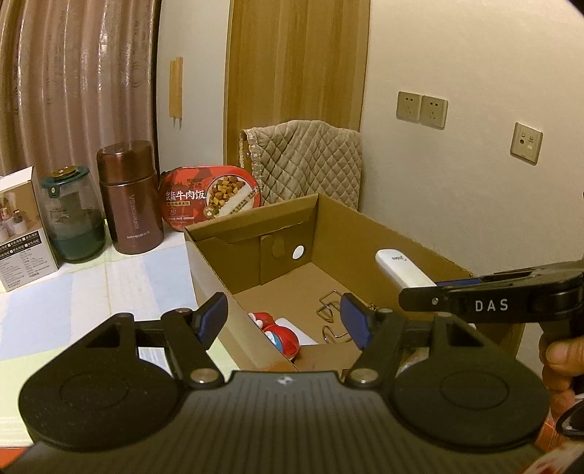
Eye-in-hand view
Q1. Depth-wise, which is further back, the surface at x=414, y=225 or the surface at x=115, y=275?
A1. the surface at x=414, y=225

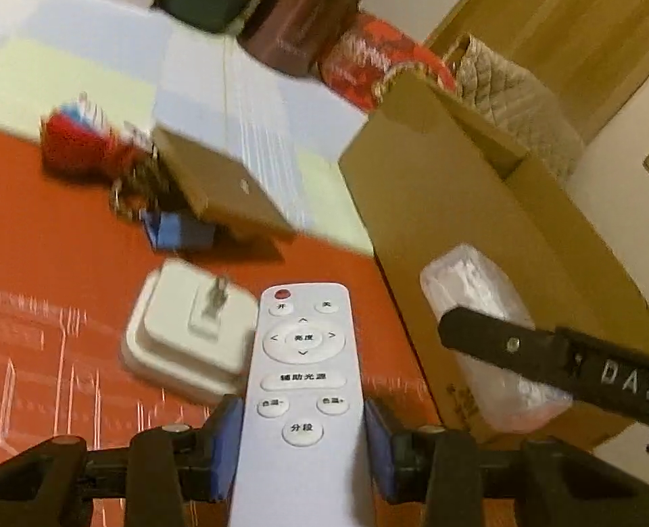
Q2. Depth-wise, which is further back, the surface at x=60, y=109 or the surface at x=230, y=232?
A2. the surface at x=230, y=232

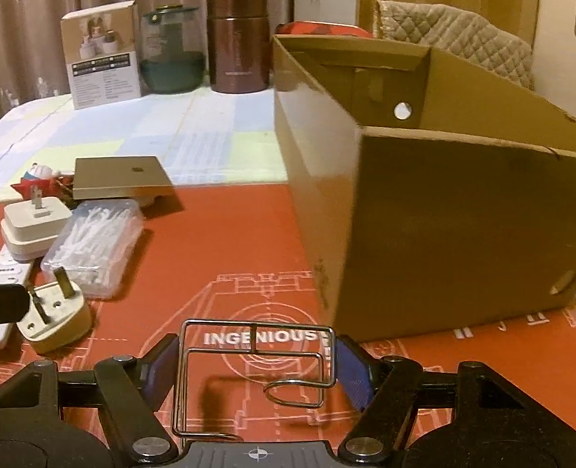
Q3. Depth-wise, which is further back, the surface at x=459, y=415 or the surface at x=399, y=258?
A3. the surface at x=399, y=258

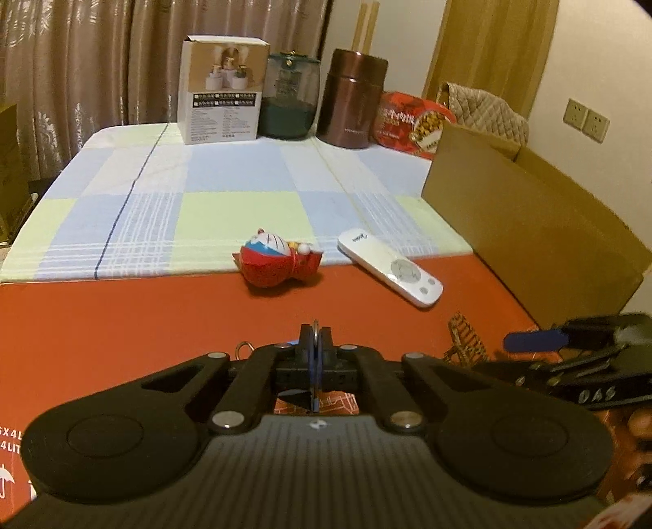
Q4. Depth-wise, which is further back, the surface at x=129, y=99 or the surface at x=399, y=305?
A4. the surface at x=129, y=99

